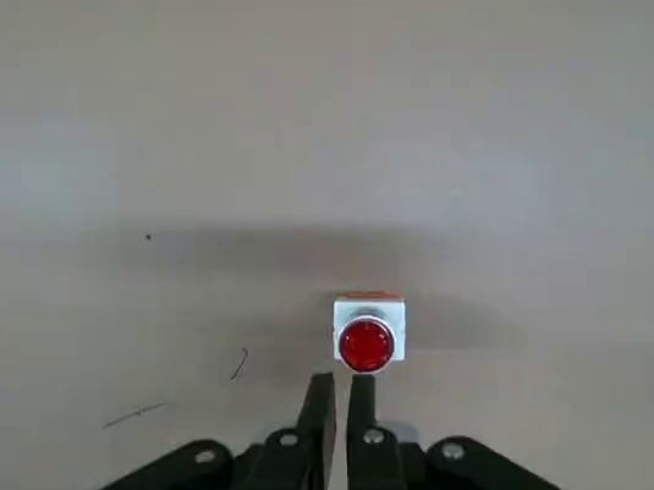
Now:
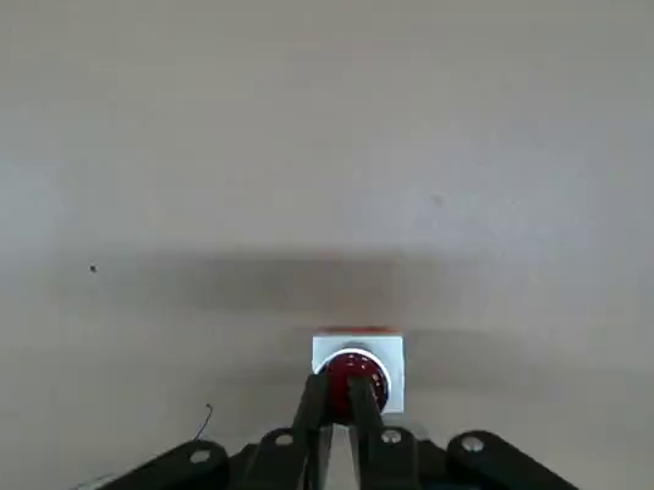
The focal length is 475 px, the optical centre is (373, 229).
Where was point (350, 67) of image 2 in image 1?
[366, 69]
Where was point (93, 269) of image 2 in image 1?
[148, 237]
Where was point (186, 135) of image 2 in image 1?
[224, 124]
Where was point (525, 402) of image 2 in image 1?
[504, 356]
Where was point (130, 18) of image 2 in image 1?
[175, 20]
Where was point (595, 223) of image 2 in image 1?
[570, 209]
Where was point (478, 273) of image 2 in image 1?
[470, 248]
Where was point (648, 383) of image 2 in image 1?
[606, 342]
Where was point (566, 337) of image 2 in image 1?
[541, 304]
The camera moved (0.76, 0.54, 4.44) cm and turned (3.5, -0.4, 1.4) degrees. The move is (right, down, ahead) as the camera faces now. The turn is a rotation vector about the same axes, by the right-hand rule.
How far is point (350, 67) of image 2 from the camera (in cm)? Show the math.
Match in image 1: (366, 69)
Lens distortion: small
With the camera's turn undone = (366, 69) rotated by (-3.5, 0.4, -1.4) degrees = (366, 101)
Disparity in y = 101 − 67 = 34 px
Pixels from centre = 101 − 229 = -128 px
Depth = (focal length × move down − pixels from centre × move ahead) / disparity = (475 × 0.54 − (-128) × 4.44) / 34 = (256.5 − (-568.32)) / 34 = 824.82 / 34 = 24.3 cm
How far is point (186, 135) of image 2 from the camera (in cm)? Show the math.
Match in image 1: (224, 124)
Lens distortion: small
With the camera's turn undone = (224, 124) rotated by (-3.5, 0.4, -1.4) degrees = (227, 158)
Disparity in x = 227 − 186 = 41 px
Pixels from centre = 227 − 373 = -146 px
Depth = (focal length × move right − pixels from centre × move ahead) / disparity = (475 × 0.76 − (-146) × 4.44) / 41 = (361 − (-648.24)) / 41 = 1009.24 / 41 = 24.6 cm
